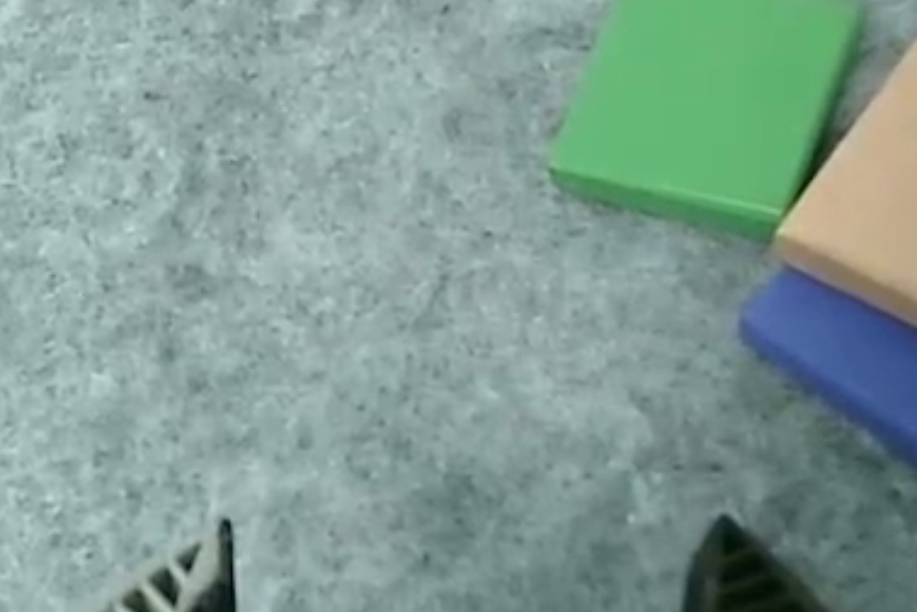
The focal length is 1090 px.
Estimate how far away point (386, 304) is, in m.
0.17
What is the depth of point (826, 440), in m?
0.15
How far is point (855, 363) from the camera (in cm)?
14.5
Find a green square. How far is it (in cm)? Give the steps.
Pixel: (704, 95)
Opposite edges: (595, 53), (818, 135)
Size in the image = √((818 − 595)² + (135 − 53)²) = 238 px
Physical size ≈ 3.5 cm
Distance from the camera = focal length × physical size / size in the image = 1090 × 3.5 / 238 = 16.0 cm
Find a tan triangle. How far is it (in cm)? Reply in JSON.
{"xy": [893, 227], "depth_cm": 14.2}
